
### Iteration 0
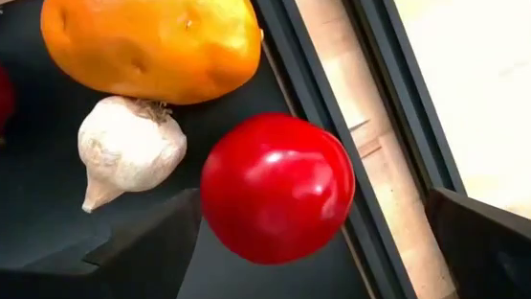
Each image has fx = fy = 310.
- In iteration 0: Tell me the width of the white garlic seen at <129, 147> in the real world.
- 4.6 cm

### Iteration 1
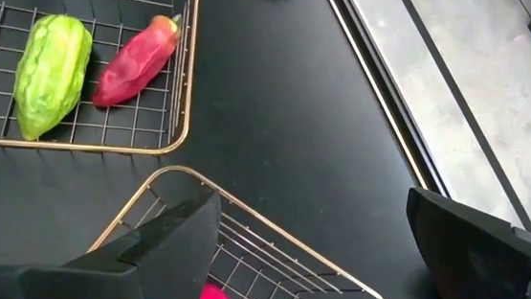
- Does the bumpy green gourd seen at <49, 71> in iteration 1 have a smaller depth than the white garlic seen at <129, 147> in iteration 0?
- No
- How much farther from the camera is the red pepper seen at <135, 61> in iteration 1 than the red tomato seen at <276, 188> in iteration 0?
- 20.5 cm
